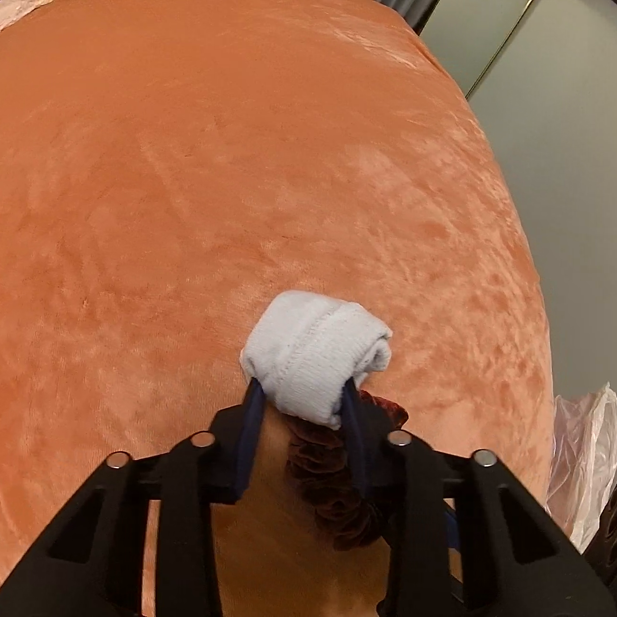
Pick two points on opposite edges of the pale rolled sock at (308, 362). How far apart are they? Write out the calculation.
Physical size ≈ 5.3 cm
Opposite edges: (276, 406), (353, 302)
Size in pixels = √((353 - 276)² + (406 - 302)²) = 129 px
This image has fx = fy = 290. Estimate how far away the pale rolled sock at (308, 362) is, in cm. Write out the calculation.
Distance = focal length × physical size / size in pixels = 290 × 5.3 / 129 = 11.9 cm
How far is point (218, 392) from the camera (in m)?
0.128
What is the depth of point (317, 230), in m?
0.171
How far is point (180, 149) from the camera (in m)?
0.163
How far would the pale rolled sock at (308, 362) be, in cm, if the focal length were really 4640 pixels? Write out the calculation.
Distance = focal length × physical size / size in pixels = 4640 × 5.3 / 129 = 190.6 cm
